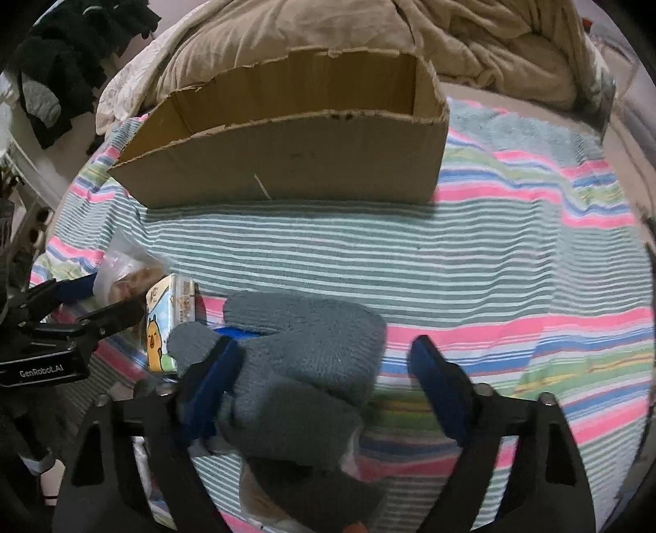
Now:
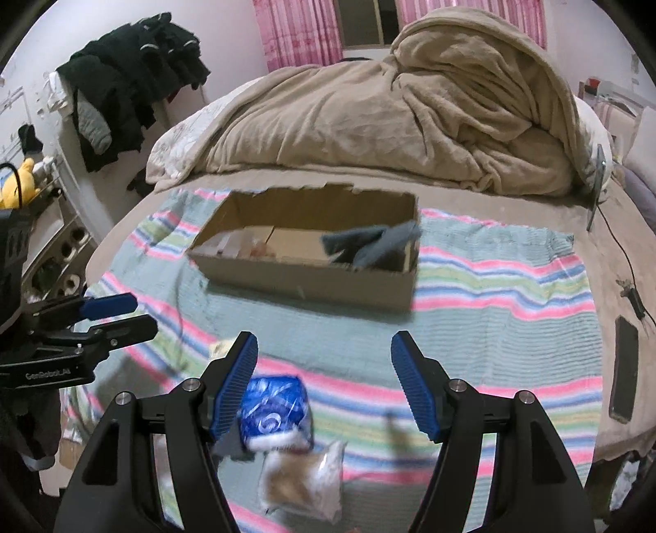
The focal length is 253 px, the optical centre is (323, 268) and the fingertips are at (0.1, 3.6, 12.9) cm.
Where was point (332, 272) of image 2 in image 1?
[309, 130]
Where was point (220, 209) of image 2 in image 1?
[155, 114]
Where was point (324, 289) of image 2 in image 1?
[300, 176]
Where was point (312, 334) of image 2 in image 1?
[288, 250]
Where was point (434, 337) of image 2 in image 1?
[476, 240]
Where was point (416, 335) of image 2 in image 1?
[449, 238]
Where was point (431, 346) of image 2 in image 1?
[475, 253]
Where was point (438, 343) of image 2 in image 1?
[483, 249]
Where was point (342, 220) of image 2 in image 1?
[318, 98]
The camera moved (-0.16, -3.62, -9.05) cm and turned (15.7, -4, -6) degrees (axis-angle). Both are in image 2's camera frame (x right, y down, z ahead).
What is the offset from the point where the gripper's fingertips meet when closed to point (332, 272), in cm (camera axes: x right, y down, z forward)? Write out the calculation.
Match in image 1: (309, 130)
Lens distortion: too large to triangulate
Depth by eye ≈ 21.8 cm
Right of the camera = (x − centre x) × depth / focal length = (332 − 323) × 21.8 / 253 = 0.8 cm
Down from the camera = (y − centre y) × depth / focal length = (272 − 268) × 21.8 / 253 = 0.3 cm
From the fingertips = (right, down, depth) − fingertips = (0.8, 0.3, 21.8) − (0.1, 3.6, 12.9) = (0.7, -3.3, 8.9) cm
Between the fingers? no
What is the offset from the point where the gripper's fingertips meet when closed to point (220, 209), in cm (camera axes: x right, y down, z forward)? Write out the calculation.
Match in image 1: (155, 114)
Lens distortion: too large to triangulate
Depth by eye ≈ 32.0 cm
Right of the camera ≈ -14.2 cm
Down from the camera ≈ -8.1 cm
From the fingertips = (right, down, depth) − fingertips = (-14.2, -8.1, 32.0) − (0.1, 3.6, 12.9) = (-14.3, -11.7, 19.1) cm
Between the fingers? no
